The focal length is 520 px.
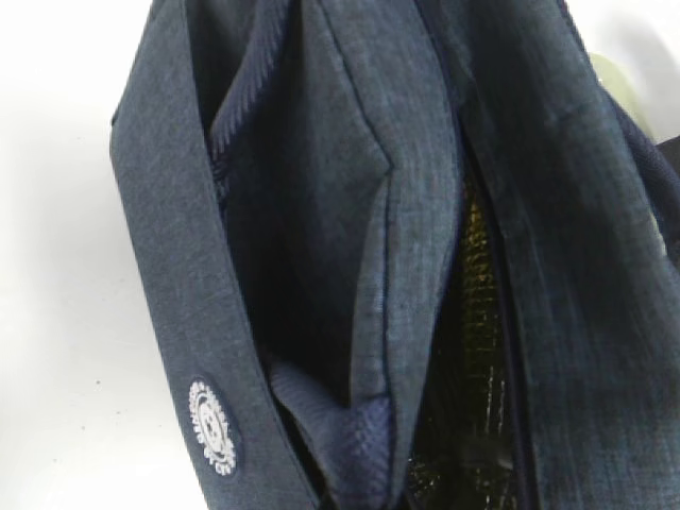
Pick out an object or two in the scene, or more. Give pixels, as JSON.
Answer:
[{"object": "lunch bag", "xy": [318, 213]}]

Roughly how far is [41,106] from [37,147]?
20 mm

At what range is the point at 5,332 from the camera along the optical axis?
0.807 ft

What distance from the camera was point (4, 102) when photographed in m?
0.254

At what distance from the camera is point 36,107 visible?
258 millimetres

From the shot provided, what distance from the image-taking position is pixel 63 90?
26.0 cm

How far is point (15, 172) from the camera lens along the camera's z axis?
0.832 ft

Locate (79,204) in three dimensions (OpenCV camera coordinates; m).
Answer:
(-0.129, -0.018, 0.257)

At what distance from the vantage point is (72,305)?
0.826 feet

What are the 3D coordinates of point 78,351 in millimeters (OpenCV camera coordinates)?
(-126, 53, 250)

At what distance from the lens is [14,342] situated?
24.6cm

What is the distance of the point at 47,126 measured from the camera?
258 mm
